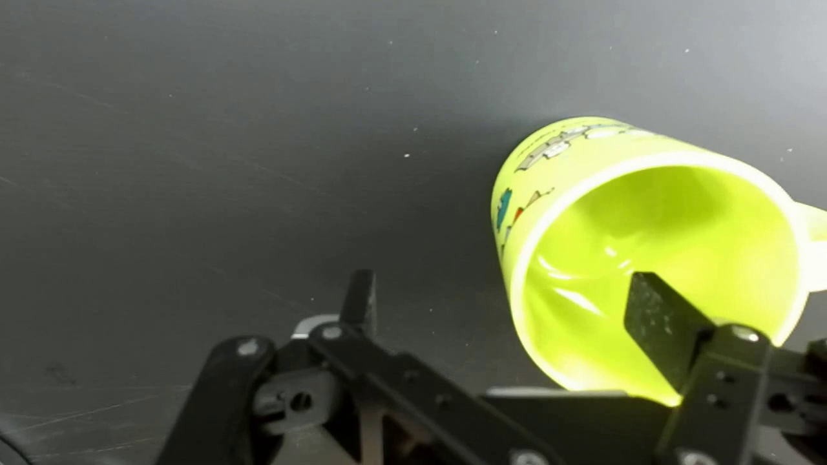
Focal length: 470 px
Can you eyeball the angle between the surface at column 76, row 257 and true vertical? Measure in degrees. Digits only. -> 90
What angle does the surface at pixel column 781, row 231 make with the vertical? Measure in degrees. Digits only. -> 11
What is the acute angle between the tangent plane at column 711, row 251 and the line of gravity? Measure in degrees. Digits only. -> 1
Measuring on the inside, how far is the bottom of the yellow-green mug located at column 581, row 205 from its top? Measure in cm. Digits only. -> 9.5
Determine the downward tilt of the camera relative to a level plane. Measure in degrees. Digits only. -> 69
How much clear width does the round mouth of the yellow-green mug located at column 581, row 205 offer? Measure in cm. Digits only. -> 7.4
